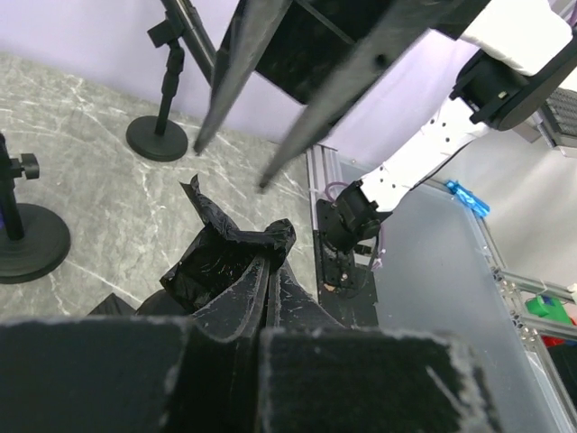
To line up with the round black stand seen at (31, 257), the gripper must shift left.
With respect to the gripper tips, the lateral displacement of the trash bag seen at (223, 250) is 24 mm left.
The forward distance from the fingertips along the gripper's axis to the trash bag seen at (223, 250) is 11 mm.
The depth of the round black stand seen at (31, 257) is 437 mm.
